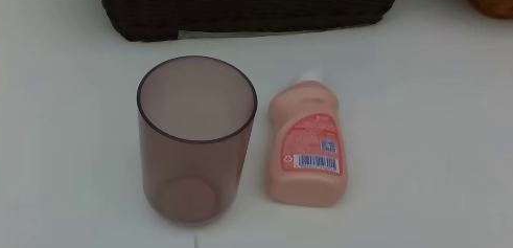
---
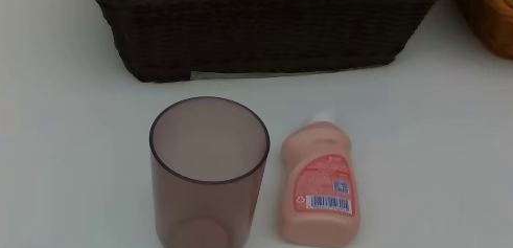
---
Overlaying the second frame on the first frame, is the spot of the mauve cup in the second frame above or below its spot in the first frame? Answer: below
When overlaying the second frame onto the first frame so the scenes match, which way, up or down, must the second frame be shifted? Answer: up
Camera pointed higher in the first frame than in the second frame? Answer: no
